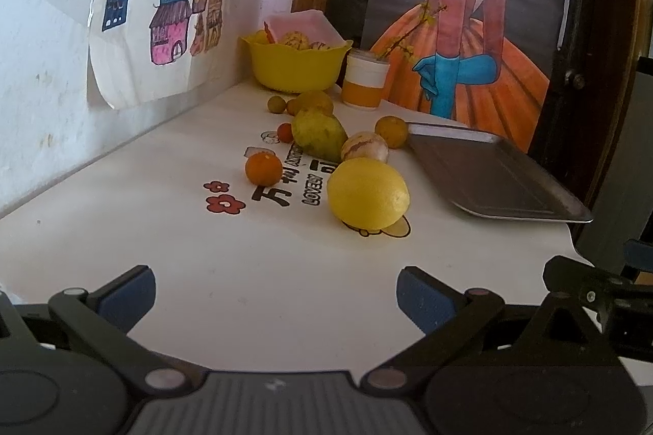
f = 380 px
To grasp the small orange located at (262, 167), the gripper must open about 3 centimetres.
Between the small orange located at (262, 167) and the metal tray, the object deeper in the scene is the metal tray.
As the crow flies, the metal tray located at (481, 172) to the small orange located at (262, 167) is 31 centimetres.
